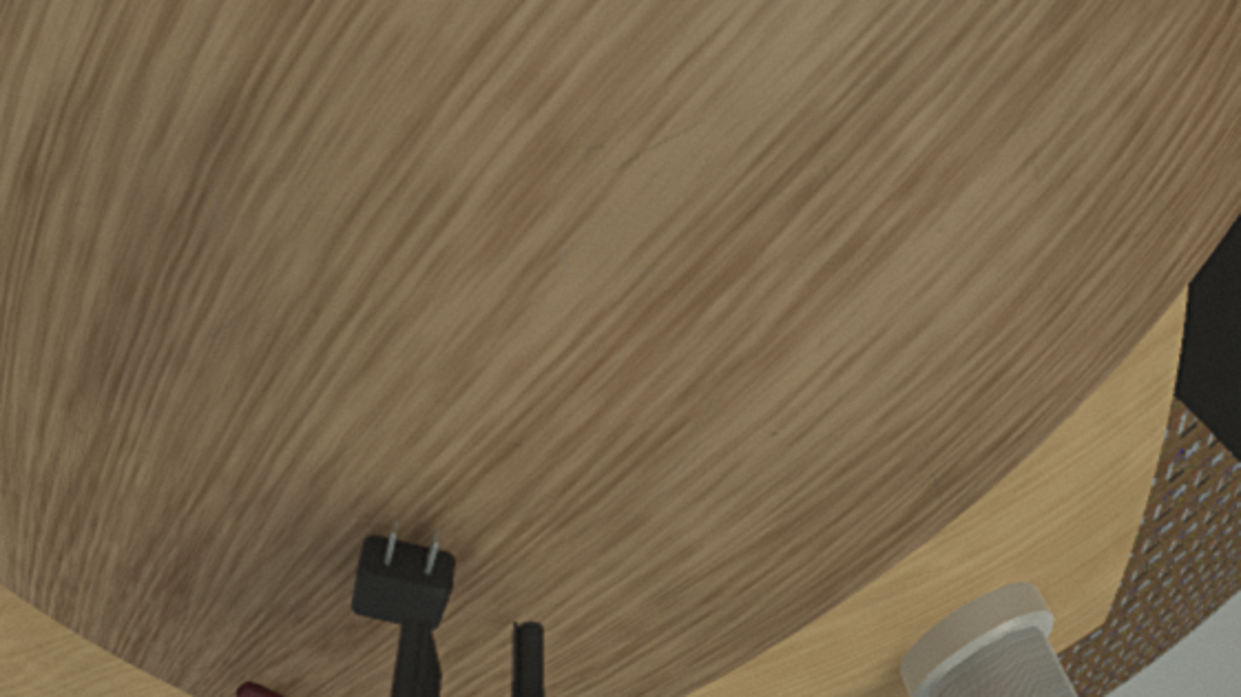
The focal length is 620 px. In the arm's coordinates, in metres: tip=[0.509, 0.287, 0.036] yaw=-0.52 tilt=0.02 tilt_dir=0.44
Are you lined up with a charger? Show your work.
Charger: pixel (403, 580)
Where the gripper would land: (489, 424)
Gap right in the picture: about -0.028 m
Gap up in the picture: about -0.048 m
Picture right, in the arm's axes = (cos(yaw), sin(yaw)) = (cos(-0.52), sin(-0.52)) = (0.868, -0.497)
Picture up, in the arm's axes = (-sin(yaw), cos(yaw)) = (0.497, 0.868)
Move = gap right * picture right + gap up * picture up = -0.028 * (0.868, -0.497) + (-0.048) * (0.497, 0.868) = (-0.048, -0.028) m
Target = tip + move = (0.509, 0.287) + (-0.048, -0.028) = (0.461, 0.259) m
Distance to move = sqrt((-0.048)^2 + (-0.028)^2) = 0.056 m
Lined up (within 0.02 m)? 0.056 >= 0.02, so no
